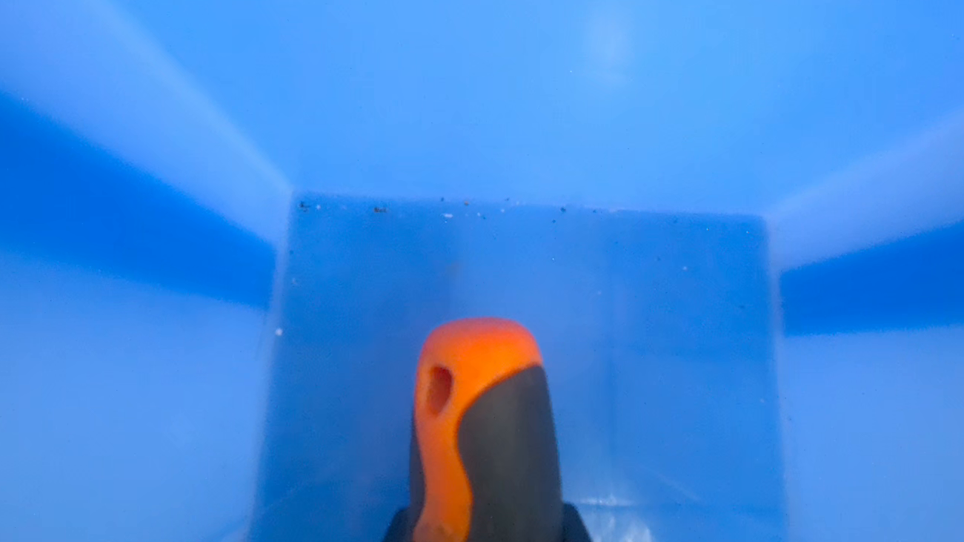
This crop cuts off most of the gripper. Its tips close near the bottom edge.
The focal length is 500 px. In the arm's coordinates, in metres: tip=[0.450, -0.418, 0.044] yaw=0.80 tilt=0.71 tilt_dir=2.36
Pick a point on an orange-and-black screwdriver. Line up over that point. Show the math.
Orange-and-black screwdriver: pixel (486, 447)
Where the gripper would land: (478, 534)
Error right in the image: about 0.001 m
Error up in the image: about 0.018 m
Image right, in the arm's axes = (cos(yaw), sin(yaw)) = (cos(0.80), sin(0.80)) = (0.697, 0.717)
Image up, in the arm's axes = (-sin(yaw), cos(yaw)) = (-0.717, 0.697)
Move = error right * image right + error up * image up = 0.001 * (0.697, 0.717) + 0.018 * (-0.717, 0.697) = (-0.012, 0.013) m
Target = tip + move = (0.450, -0.418) + (-0.012, 0.013) = (0.438, -0.405) m
Distance to move = sqrt((-0.012)^2 + 0.013^2) = 0.018 m
Lined up to begin with (within 0.02 m)? 0.018 < 0.02, so yes
